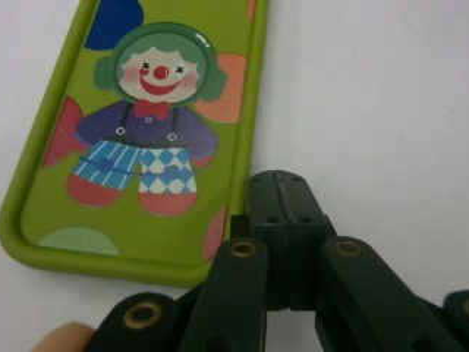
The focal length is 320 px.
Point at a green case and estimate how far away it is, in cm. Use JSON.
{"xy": [125, 195], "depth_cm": 10.5}
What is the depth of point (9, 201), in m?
0.103
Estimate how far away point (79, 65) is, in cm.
12.1
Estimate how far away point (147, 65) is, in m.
0.122
